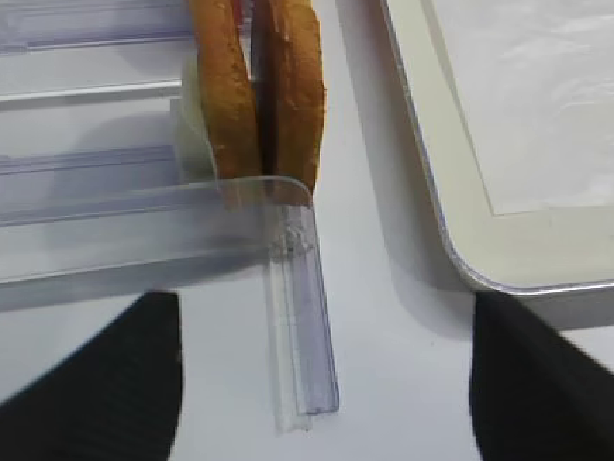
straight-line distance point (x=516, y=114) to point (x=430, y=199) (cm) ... 7.1
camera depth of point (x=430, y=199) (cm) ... 33.4
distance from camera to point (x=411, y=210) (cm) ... 33.0
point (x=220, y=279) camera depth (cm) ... 31.3
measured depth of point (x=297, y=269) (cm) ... 31.4
